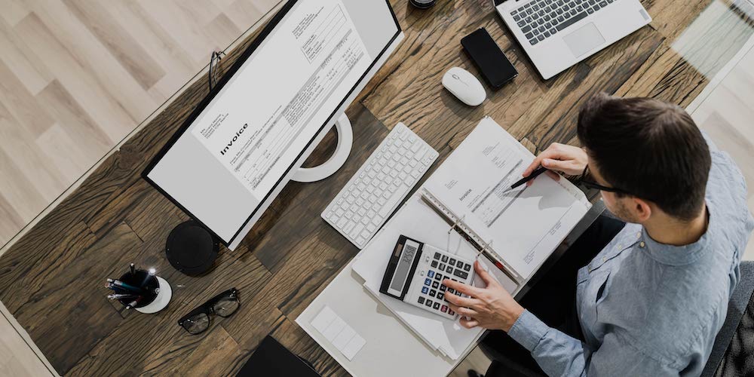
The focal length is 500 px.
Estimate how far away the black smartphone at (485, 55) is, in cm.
132.4
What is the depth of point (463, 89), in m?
1.302
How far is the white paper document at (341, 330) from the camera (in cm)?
116.2
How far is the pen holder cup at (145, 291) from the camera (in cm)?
114.1
